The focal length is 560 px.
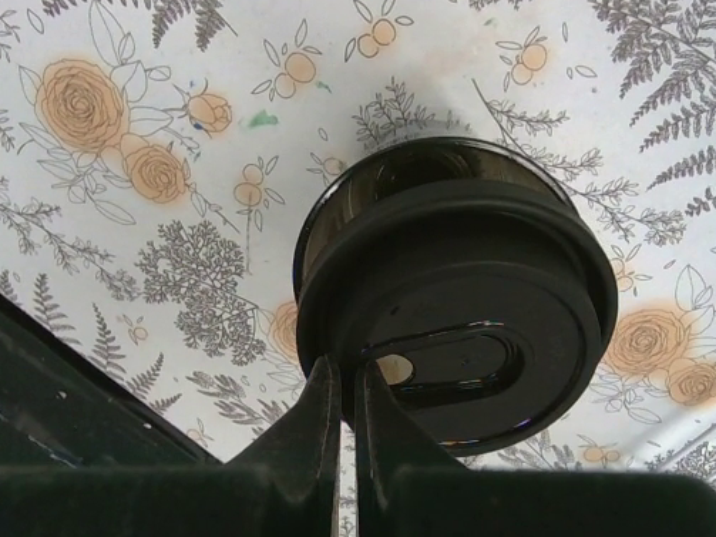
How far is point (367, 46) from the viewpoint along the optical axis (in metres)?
0.230

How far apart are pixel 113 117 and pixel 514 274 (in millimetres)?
200

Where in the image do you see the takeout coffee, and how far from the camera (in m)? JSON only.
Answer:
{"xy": [449, 285], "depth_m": 0.128}

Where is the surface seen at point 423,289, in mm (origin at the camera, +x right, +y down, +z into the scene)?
(15, 5, 128)

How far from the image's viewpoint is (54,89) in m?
0.244

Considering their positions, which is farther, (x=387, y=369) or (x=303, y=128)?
(x=303, y=128)

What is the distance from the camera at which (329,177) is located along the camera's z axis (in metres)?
0.254

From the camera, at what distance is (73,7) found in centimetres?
23.0

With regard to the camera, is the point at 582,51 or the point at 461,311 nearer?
the point at 461,311

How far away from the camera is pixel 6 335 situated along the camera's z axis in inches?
11.99

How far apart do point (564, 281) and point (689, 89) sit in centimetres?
15.3

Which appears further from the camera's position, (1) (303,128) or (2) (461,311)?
(1) (303,128)

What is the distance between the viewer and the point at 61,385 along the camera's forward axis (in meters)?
0.318

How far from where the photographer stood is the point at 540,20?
22.2 cm

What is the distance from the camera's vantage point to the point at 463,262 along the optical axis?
124mm

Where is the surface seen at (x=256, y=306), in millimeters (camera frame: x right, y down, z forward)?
(-52, 20, 286)

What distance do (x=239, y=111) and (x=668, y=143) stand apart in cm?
18.3

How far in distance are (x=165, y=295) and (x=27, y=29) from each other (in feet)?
0.426
